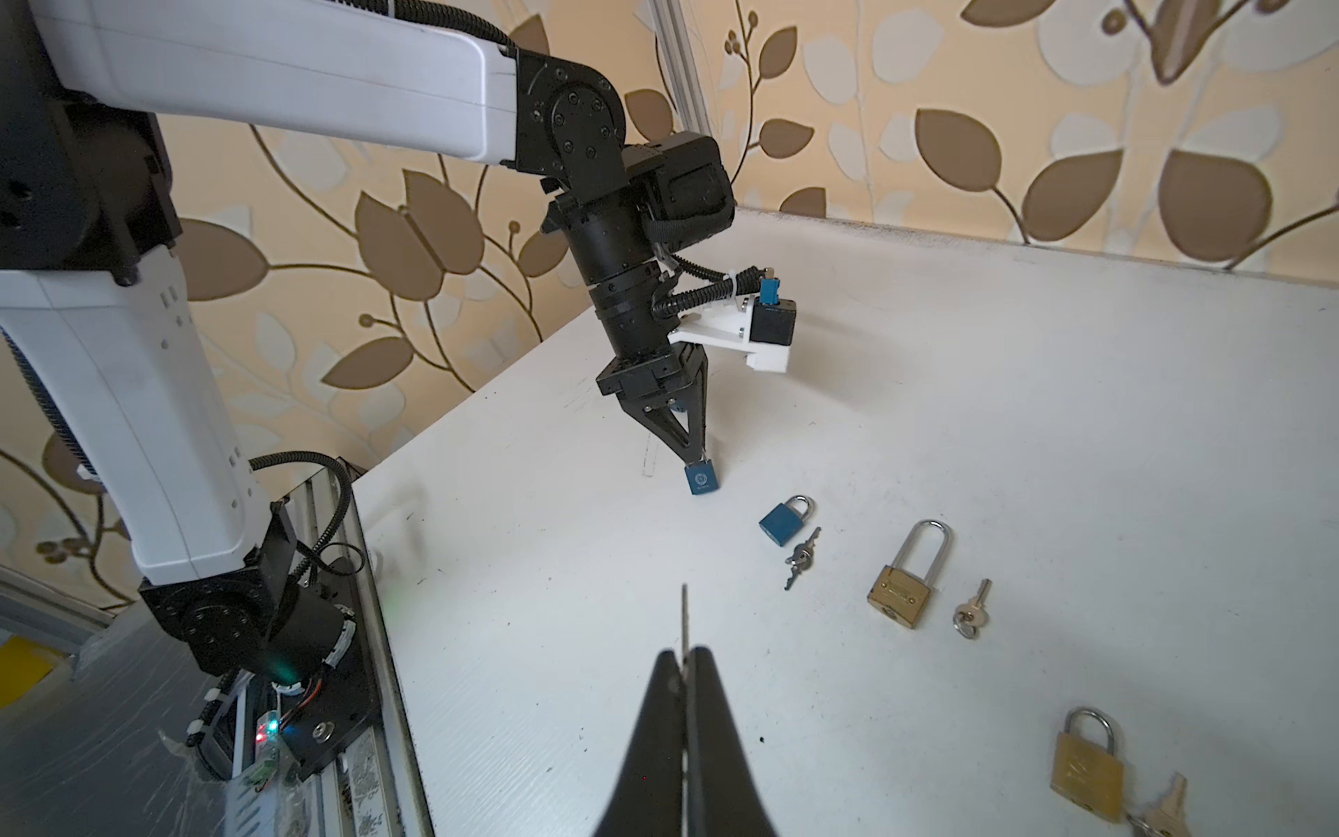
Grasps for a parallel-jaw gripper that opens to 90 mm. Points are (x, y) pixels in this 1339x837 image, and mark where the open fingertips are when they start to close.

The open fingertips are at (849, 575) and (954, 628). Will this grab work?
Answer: Yes

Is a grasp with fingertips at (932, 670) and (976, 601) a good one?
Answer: No

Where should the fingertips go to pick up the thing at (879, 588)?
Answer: [[878, 631], [920, 568]]

